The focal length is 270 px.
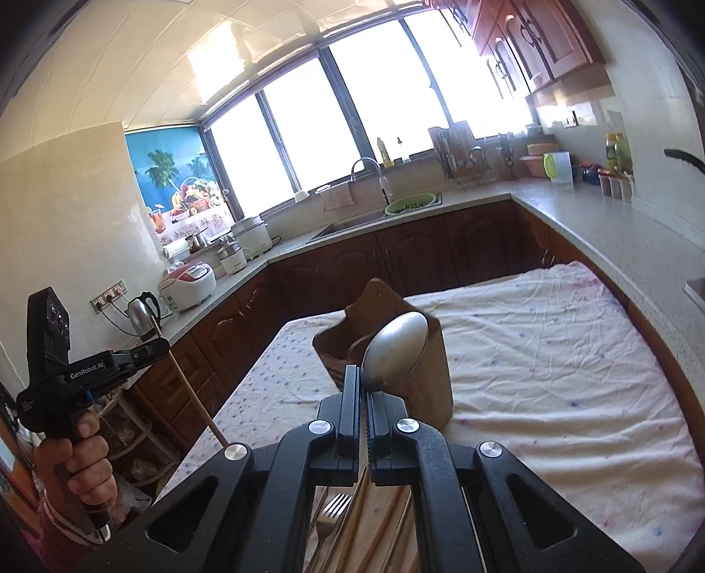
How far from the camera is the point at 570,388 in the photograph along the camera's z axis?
0.254 metres

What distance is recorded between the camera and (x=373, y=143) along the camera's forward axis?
1.739 m

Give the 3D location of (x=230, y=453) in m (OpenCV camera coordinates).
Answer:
(-0.037, 0.043, 0.063)

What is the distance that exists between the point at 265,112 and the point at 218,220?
1036 mm

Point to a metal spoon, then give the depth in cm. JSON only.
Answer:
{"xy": [396, 350], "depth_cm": 10.6}

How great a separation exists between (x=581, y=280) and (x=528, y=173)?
1250 millimetres

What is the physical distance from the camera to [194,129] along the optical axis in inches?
71.69

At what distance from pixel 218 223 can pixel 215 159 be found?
665mm

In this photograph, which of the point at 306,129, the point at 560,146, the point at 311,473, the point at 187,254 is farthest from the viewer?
the point at 306,129

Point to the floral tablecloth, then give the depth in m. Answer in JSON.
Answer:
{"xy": [551, 352], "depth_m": 0.317}

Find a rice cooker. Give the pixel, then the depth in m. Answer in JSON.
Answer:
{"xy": [187, 282], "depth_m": 1.148}

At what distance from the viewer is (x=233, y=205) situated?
7.367ft

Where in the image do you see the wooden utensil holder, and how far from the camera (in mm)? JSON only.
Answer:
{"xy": [424, 380], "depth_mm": 253}

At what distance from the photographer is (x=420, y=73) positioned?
54.42 inches

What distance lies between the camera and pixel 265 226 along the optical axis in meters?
1.940

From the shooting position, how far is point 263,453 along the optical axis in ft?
0.227

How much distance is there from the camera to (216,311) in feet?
3.971

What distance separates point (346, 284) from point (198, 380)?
3.085 ft

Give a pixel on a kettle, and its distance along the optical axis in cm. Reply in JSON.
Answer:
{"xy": [143, 314], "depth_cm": 109.6}

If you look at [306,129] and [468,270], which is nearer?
[468,270]

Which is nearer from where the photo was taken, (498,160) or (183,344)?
(183,344)

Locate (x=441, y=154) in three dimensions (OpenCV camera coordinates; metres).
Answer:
(0.483, -0.860, 1.353)
